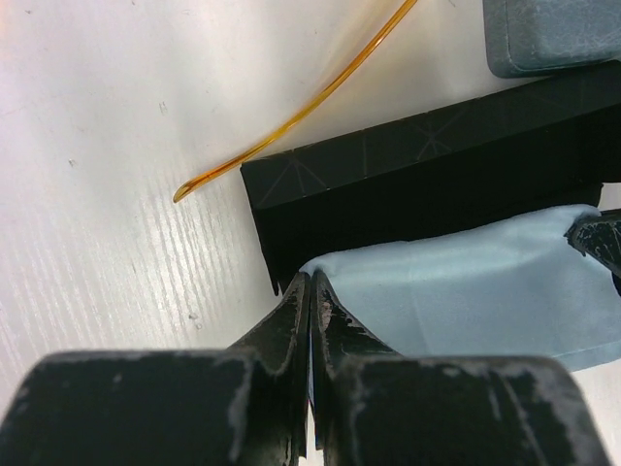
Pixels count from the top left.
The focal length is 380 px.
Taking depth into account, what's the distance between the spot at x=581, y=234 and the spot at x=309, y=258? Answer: ~11.6cm
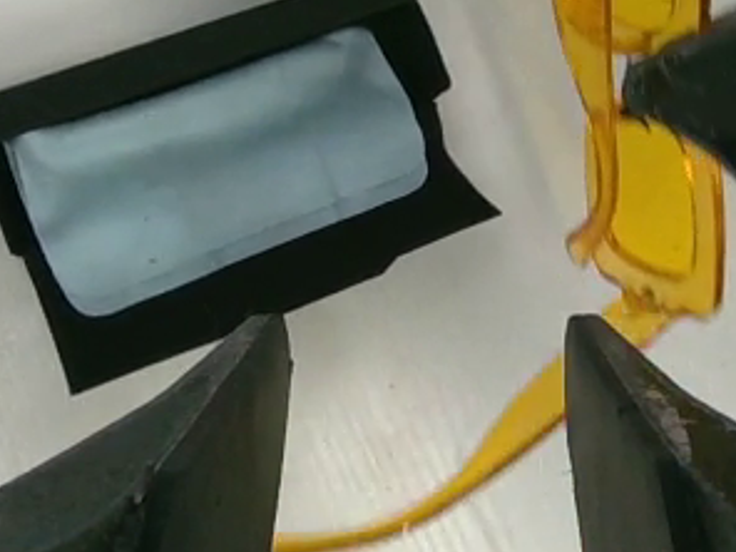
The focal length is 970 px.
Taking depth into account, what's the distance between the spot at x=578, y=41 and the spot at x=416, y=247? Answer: ~11.9cm
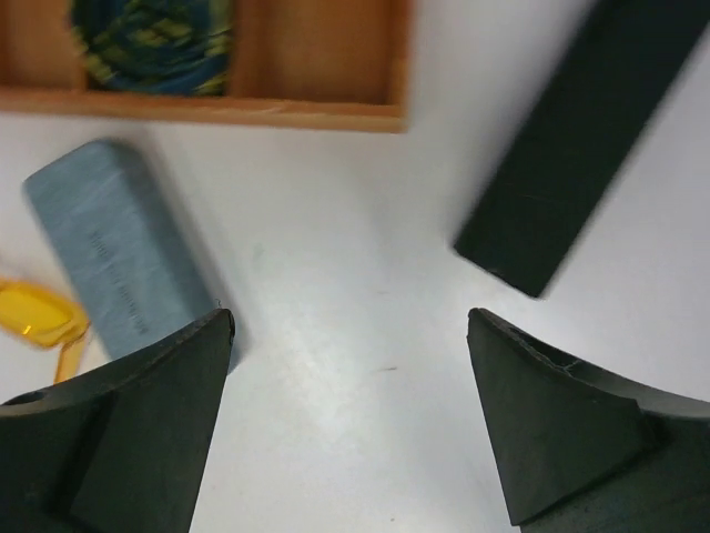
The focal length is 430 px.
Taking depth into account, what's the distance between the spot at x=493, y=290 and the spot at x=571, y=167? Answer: ~8.3cm
